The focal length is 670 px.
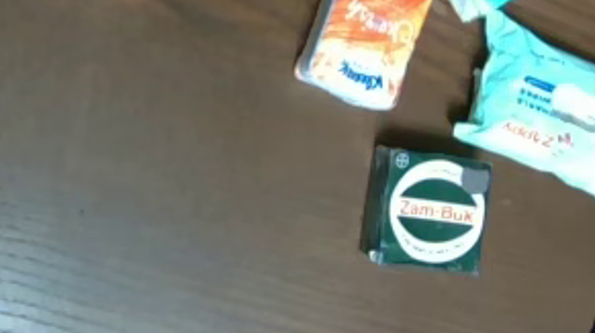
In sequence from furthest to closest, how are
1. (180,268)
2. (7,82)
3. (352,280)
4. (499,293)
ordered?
(499,293) > (352,280) > (180,268) > (7,82)

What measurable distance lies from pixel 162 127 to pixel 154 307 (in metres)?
0.10

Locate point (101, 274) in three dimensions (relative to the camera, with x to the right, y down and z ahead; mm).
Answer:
(-102, 56, 349)

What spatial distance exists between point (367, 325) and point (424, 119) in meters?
0.12

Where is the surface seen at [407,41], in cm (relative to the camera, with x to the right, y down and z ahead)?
(5.9, -6.8, 35.6)

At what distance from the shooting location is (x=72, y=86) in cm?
33.7

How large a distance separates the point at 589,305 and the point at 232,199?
0.24 meters

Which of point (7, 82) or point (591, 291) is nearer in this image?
point (7, 82)

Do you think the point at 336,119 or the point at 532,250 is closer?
the point at 336,119

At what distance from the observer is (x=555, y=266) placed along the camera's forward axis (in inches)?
16.56

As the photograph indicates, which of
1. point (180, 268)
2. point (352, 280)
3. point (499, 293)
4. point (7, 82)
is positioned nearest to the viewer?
point (7, 82)

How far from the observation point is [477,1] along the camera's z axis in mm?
365

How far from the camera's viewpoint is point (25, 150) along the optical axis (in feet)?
1.09

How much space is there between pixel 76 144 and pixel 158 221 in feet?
0.19

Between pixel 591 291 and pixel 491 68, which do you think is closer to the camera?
pixel 491 68

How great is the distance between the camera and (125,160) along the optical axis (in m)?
0.35

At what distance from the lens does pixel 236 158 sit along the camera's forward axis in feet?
1.19

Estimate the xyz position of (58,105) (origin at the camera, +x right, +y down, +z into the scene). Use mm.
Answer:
(-123, -32, 336)

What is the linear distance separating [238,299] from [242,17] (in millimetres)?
153

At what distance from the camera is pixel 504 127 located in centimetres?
37.2

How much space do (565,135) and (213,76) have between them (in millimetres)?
199

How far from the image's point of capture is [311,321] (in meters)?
0.38

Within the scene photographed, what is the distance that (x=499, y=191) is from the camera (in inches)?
15.99
